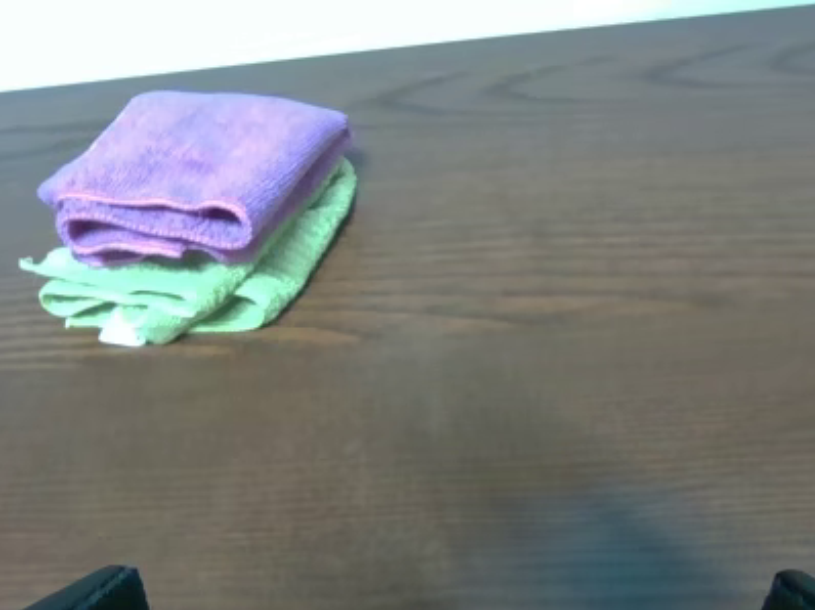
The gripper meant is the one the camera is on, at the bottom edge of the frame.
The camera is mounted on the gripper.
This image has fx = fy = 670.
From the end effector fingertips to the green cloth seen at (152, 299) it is 269mm.
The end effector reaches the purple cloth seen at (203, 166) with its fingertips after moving 116mm to the left, 20mm up and 255mm forward.
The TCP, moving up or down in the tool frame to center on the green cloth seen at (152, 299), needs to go 37mm down.
